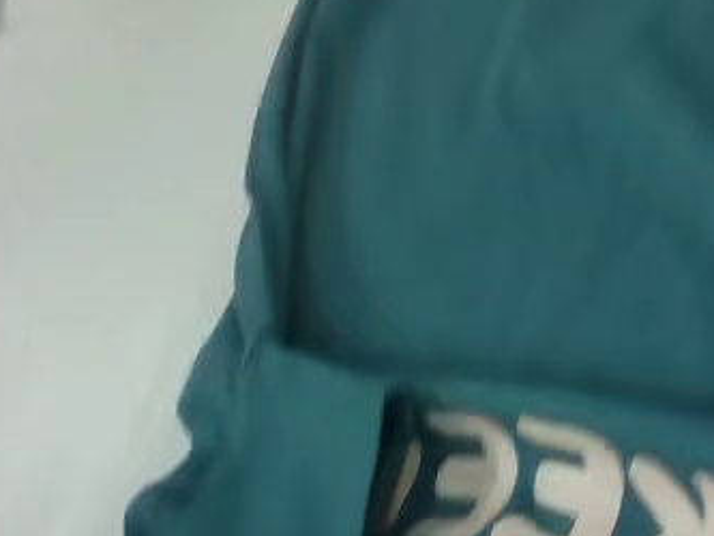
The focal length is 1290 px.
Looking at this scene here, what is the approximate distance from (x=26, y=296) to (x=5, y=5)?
0.300m

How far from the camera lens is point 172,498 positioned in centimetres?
49.1

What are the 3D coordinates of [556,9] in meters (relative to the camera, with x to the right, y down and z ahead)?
(0.073, -0.094, 0.486)

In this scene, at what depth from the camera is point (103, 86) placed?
750 mm

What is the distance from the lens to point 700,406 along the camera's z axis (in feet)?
1.180

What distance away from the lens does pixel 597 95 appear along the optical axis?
0.449m

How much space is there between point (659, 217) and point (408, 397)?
0.316ft

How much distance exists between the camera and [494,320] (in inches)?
17.09

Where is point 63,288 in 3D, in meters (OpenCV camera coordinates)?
(-0.153, 0.011, 0.677)

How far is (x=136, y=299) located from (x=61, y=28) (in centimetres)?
28.0

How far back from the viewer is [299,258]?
20.83 inches

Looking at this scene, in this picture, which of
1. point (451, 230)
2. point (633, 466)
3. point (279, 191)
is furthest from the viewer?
point (279, 191)

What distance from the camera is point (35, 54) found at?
84.0cm

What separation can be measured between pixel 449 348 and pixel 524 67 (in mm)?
112

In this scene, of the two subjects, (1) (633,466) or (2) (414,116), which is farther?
(2) (414,116)

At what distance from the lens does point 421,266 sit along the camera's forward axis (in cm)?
47.3

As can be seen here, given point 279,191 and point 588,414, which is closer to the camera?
point 588,414

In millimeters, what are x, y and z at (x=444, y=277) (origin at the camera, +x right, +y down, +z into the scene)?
(31, 3, 462)

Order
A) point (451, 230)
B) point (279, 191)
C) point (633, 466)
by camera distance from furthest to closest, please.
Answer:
point (279, 191) > point (451, 230) > point (633, 466)

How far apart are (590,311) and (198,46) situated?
13.76 inches

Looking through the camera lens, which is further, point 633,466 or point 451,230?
point 451,230

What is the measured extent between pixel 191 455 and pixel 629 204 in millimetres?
198

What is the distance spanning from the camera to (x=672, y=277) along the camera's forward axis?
15.37 inches
